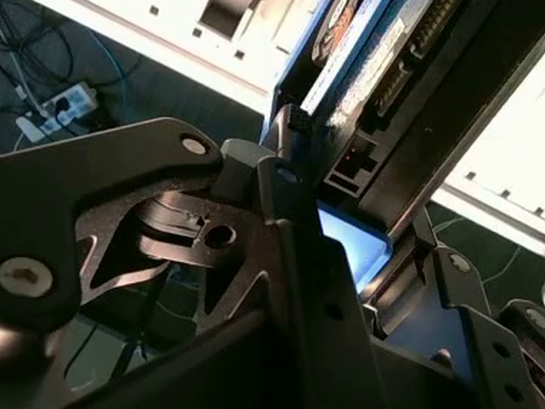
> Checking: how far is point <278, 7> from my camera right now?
Roughly 45.3 cm
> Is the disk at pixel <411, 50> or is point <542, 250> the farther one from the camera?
Point <542, 250>
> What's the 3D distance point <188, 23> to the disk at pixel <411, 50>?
Roughly 39.8 cm
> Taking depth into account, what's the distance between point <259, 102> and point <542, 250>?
Roughly 31.9 cm
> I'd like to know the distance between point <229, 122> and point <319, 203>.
Roughly 135.2 cm
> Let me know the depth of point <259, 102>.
Roughly 51.2 cm
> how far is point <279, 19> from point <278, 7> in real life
Roughly 0.9 cm
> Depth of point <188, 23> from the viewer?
Roughly 48.0 cm
